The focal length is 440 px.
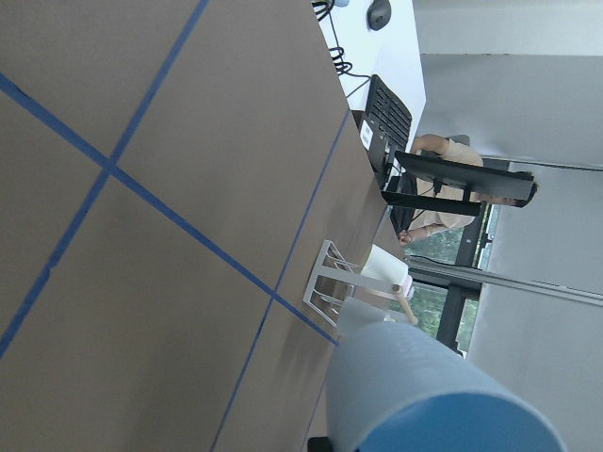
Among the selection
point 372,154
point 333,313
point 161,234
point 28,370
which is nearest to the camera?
point 28,370

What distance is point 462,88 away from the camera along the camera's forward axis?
2461 millimetres

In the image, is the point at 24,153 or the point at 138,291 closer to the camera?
the point at 24,153

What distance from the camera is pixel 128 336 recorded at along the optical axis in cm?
46.0

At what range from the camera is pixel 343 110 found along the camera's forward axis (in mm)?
840

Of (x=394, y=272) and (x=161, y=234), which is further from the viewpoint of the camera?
(x=394, y=272)

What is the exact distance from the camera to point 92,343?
1.381 ft

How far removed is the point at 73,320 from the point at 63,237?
7.9 cm

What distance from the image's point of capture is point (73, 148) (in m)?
0.367

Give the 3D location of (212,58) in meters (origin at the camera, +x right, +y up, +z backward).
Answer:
(-0.101, 0.192, -0.496)

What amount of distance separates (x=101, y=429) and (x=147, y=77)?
1.177 ft

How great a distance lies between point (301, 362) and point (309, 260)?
218 millimetres

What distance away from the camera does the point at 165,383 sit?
52.6cm

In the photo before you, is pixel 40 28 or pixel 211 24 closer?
pixel 40 28

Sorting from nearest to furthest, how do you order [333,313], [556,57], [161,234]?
[161,234], [333,313], [556,57]

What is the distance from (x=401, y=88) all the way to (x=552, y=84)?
1.224 metres

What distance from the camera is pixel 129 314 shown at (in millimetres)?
455

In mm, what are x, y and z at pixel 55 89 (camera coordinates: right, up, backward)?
(-195, 109, -344)

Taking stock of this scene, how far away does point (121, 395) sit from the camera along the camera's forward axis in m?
0.466

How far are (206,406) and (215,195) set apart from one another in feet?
0.981

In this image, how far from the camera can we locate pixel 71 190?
1.222 ft

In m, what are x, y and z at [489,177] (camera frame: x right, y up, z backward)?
(0.438, 0.119, -1.023)

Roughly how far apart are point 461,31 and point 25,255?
2442mm
